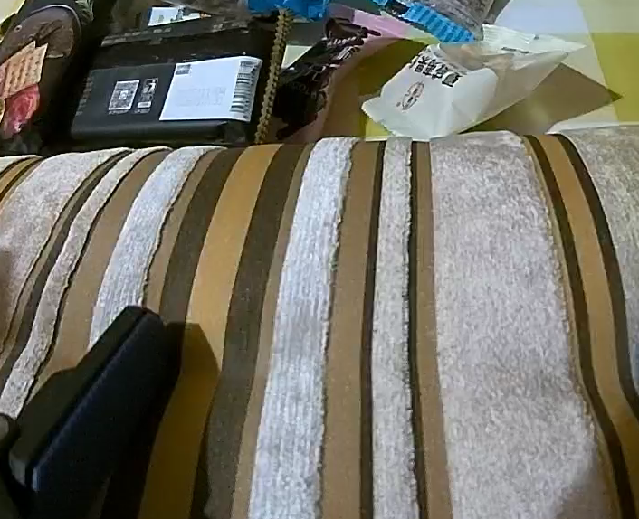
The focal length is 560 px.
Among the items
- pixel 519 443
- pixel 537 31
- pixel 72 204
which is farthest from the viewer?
pixel 537 31

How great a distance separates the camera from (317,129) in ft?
0.722

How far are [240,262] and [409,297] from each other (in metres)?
0.040

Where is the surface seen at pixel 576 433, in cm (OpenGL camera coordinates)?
(4.7, -3.5, -9.5)

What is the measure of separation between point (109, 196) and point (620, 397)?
135 millimetres

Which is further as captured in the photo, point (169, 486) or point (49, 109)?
point (49, 109)

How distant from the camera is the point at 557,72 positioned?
226 millimetres

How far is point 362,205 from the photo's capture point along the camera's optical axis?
0.135 meters

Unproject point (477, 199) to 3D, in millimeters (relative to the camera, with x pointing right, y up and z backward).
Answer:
(38, 14, -132)

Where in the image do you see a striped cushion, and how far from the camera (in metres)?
(359,316), 0.117 metres

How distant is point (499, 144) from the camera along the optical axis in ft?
0.486

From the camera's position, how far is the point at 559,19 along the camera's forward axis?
0.238 m

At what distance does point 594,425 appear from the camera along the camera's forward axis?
0.095 m

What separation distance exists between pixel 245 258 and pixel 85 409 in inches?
2.22

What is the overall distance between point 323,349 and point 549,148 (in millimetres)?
84

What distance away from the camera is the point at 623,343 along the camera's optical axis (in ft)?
0.341

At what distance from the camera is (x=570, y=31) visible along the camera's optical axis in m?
0.235

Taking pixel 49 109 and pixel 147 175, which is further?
pixel 49 109
